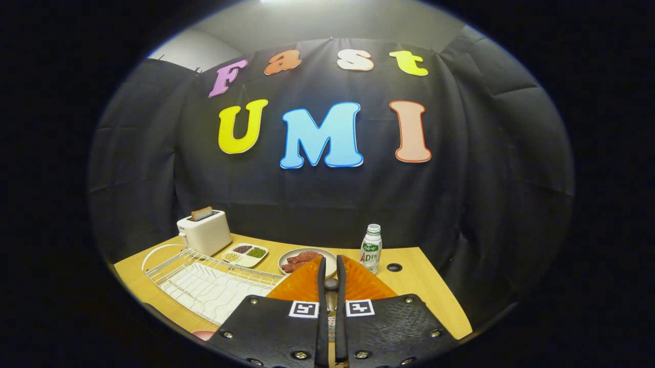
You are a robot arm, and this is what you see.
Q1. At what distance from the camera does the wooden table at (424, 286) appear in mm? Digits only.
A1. 357

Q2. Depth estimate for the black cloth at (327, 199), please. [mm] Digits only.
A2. 650

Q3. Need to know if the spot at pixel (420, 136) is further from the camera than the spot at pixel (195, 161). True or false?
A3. false

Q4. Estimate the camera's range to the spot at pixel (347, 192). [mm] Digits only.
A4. 635

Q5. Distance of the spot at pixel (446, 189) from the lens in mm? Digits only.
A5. 592

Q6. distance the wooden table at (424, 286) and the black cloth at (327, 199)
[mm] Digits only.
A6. 499

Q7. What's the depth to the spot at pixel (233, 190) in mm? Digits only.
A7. 700

